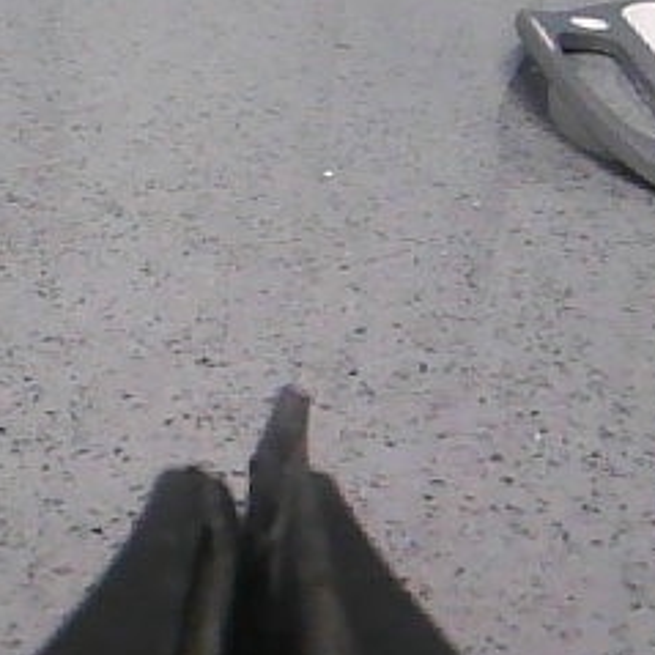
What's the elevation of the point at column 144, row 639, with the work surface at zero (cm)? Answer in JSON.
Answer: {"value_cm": 9.1}
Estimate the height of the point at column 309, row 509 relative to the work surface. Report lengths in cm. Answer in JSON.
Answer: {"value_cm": 8.6}
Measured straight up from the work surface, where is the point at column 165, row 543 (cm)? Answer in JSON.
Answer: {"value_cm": 8.6}
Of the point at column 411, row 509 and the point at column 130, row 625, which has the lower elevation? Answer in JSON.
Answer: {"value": "point at column 411, row 509"}
